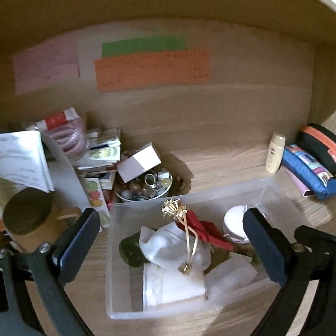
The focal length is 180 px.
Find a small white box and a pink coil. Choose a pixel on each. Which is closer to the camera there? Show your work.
Small white box: pixel (138, 160), depth: about 28.8 cm
Pink coil: pixel (67, 137), depth: about 22.7 cm
Compare the depths: 22.7 < 28.8
Answer: pink coil
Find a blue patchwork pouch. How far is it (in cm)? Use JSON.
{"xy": [308, 166], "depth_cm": 31.0}
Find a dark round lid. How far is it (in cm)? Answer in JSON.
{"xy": [26, 213], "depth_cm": 16.9}
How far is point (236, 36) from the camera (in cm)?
27.2
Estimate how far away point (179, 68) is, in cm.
29.2
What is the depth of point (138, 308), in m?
0.169
